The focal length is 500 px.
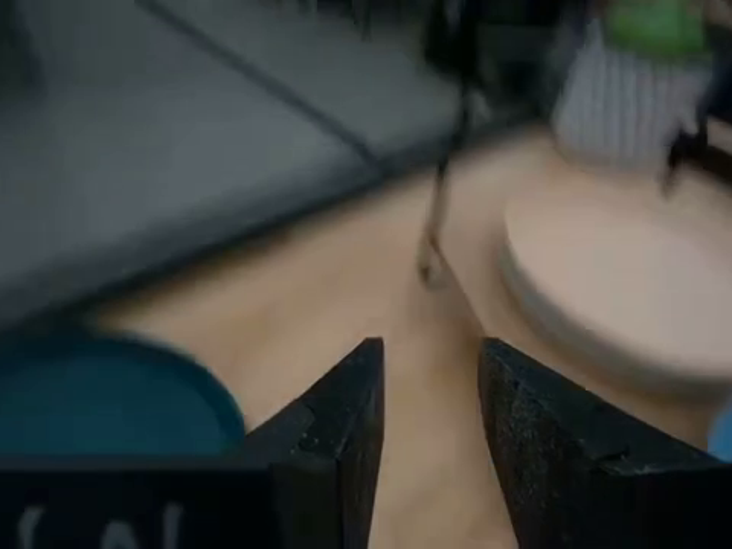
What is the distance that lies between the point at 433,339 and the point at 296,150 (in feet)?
5.889

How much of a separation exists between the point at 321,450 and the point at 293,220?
364mm

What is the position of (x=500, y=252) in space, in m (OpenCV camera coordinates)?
(0.091, -0.015, 0.327)

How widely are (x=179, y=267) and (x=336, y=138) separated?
188.9 cm

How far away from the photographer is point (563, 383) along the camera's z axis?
0.260ft

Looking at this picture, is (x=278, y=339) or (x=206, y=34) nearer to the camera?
(x=278, y=339)

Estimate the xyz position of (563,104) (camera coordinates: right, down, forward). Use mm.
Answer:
(237, -205, 580)

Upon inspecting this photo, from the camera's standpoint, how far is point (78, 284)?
1.022 ft

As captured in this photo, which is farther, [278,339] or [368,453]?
[278,339]

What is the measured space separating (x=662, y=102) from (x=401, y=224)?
1.064ft

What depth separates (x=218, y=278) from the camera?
1.174ft

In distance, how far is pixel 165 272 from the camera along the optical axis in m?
0.339

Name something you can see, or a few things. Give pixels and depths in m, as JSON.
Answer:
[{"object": "teal plate", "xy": [55, 412], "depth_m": 0.267}]

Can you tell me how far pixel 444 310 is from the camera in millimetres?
369

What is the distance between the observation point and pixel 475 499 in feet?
0.865

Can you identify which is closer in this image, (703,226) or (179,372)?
(179,372)

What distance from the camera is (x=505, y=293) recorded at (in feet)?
1.064

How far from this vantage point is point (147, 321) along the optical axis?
12.58 inches
